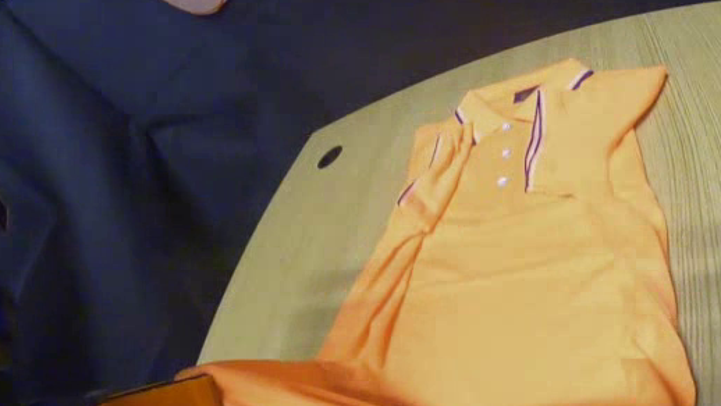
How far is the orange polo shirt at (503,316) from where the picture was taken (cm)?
approx. 27 cm
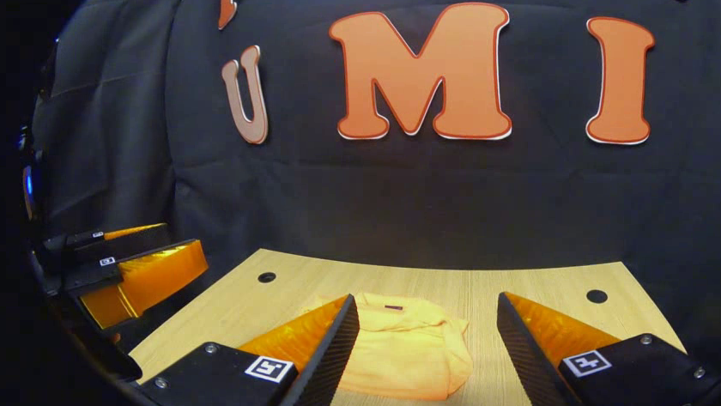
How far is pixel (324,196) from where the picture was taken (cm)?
approx. 66 cm
